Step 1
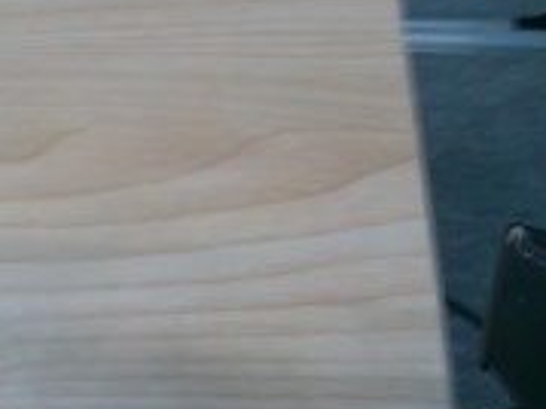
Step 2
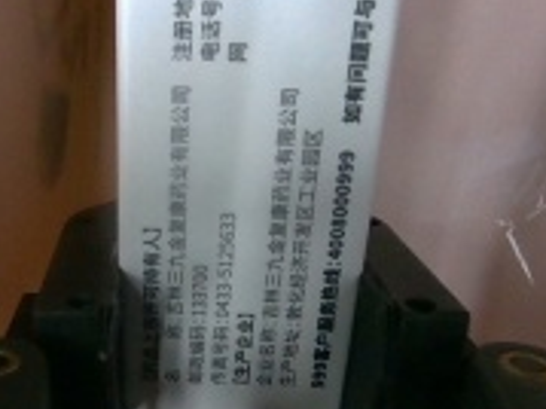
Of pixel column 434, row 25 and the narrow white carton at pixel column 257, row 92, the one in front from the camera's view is the narrow white carton at pixel column 257, row 92.
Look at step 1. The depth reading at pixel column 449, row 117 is 46 inches.
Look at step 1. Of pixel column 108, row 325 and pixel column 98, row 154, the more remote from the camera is pixel column 98, row 154.
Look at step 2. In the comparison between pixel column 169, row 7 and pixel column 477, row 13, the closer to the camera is pixel column 169, row 7.
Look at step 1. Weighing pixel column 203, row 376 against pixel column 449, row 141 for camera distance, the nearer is pixel column 203, row 376.
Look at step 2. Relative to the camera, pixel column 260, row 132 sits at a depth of 3 inches.
